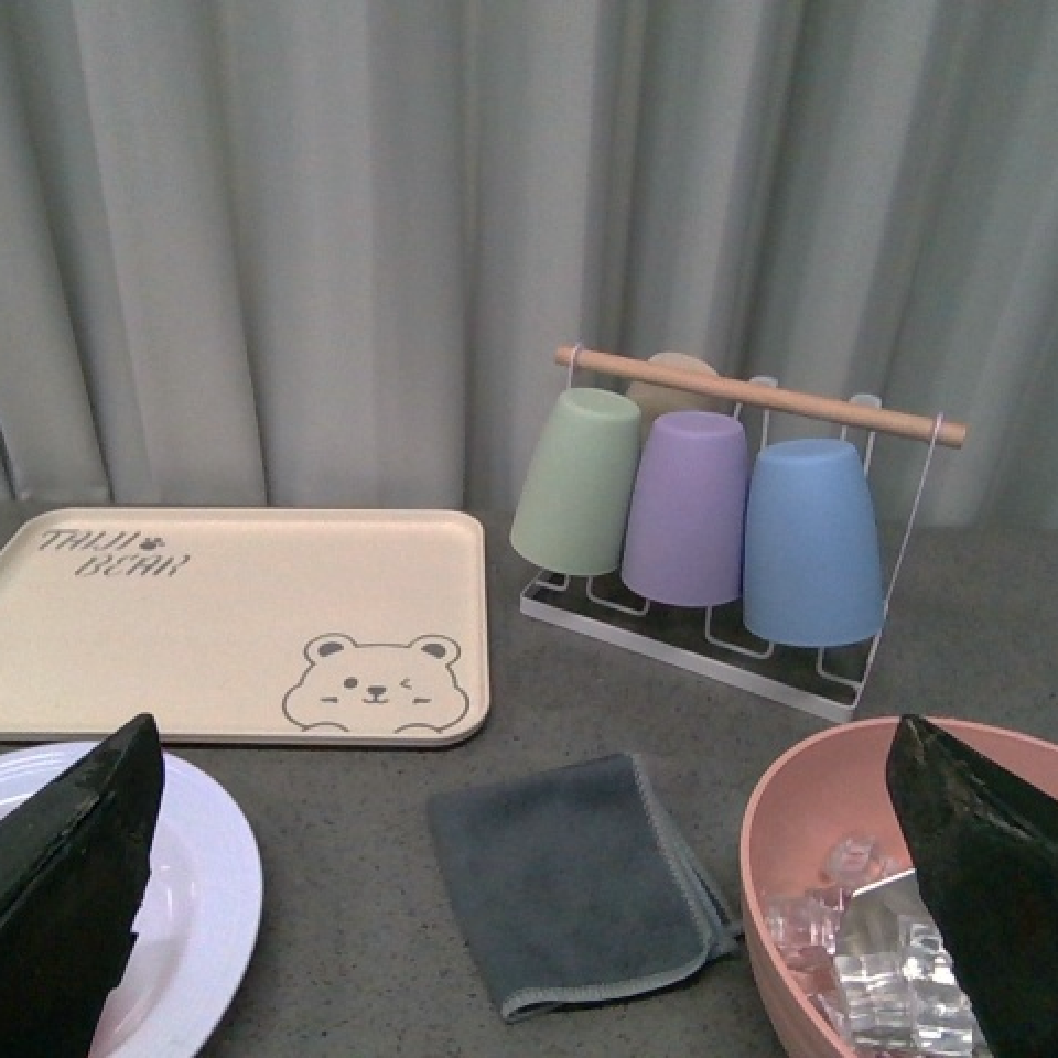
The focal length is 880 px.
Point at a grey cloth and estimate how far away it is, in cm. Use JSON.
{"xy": [583, 898], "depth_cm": 41.9}
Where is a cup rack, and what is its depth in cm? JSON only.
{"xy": [706, 640], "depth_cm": 59.5}
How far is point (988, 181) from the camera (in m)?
0.65
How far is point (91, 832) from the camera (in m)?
0.08
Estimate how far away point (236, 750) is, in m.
0.53
